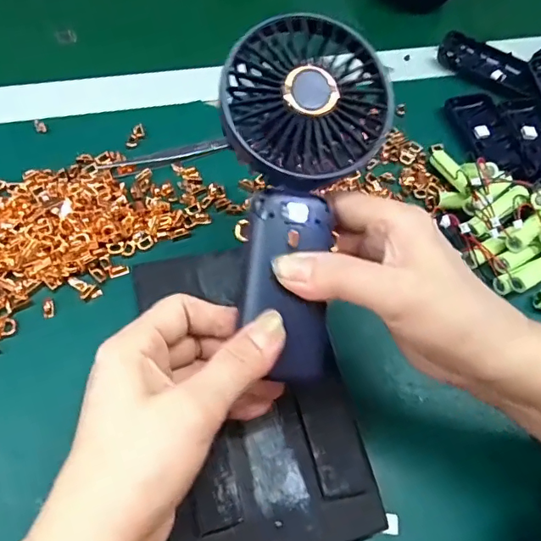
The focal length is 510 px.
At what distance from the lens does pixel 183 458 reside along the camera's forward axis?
0.193m

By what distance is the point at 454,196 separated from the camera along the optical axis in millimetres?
403

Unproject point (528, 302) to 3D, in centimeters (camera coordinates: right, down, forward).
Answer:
(19.3, 2.3, 38.4)

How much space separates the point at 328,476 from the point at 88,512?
141mm

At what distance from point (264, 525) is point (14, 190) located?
286 millimetres

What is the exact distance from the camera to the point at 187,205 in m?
0.381

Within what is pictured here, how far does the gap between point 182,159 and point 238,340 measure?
221 mm

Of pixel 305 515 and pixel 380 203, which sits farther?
pixel 305 515

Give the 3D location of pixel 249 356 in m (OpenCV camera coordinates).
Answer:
(-0.009, 0.037, 0.222)

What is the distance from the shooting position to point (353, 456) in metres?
0.292

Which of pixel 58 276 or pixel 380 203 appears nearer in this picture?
pixel 380 203

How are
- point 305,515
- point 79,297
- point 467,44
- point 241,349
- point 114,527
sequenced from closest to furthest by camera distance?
point 114,527 < point 241,349 < point 305,515 < point 79,297 < point 467,44

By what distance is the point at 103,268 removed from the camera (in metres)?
0.349

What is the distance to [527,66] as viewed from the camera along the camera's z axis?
47.5cm

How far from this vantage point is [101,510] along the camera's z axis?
183 mm

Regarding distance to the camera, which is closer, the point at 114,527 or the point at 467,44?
the point at 114,527

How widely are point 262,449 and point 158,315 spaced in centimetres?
10.8

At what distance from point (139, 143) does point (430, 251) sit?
0.869 feet

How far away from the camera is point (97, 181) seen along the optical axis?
1.237ft

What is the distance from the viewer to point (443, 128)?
18.02 inches

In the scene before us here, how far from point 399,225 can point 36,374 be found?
0.241m

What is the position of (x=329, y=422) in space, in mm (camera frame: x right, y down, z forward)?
(34, 88, 296)

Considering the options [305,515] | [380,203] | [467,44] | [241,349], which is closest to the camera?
[241,349]
